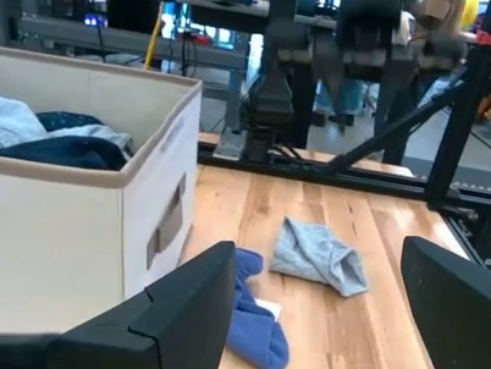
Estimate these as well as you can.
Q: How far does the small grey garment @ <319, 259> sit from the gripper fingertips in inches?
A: My estimate: 16.3 inches.
